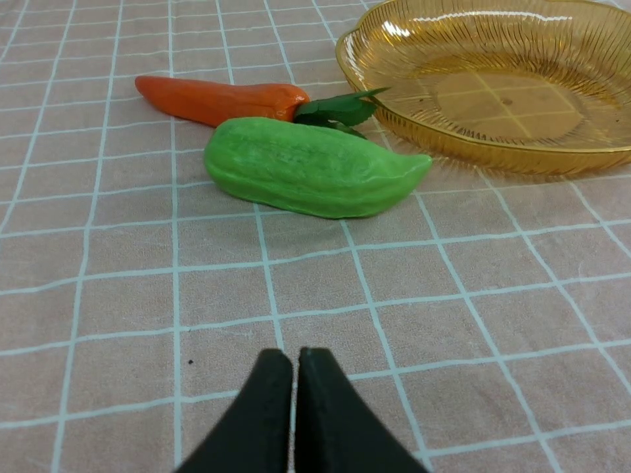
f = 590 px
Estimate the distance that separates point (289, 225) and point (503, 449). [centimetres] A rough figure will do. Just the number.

16

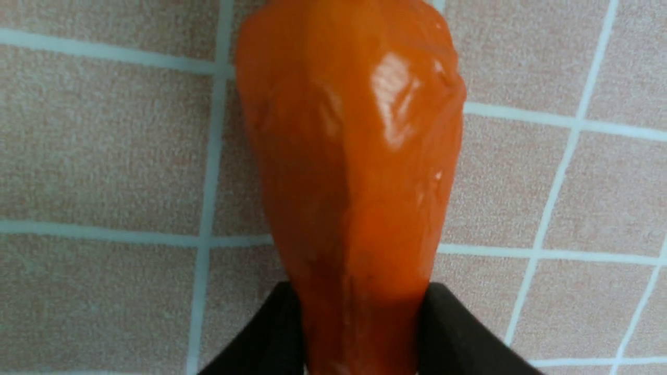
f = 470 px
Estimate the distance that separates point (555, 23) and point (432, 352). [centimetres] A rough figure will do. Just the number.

8

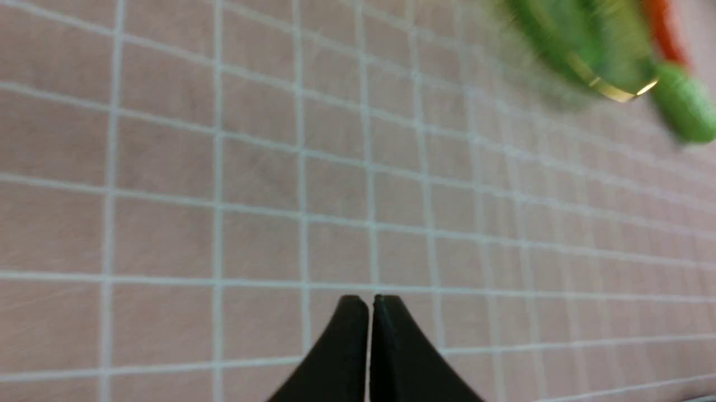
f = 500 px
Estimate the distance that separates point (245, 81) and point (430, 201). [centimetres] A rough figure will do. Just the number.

14

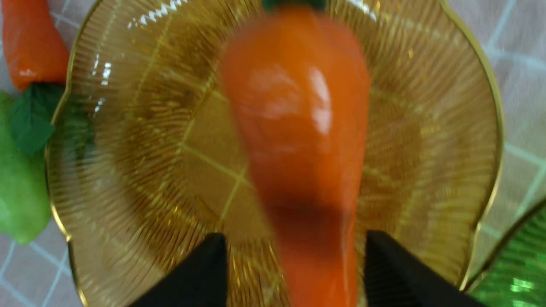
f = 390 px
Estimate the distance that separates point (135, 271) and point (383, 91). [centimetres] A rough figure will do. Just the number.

18

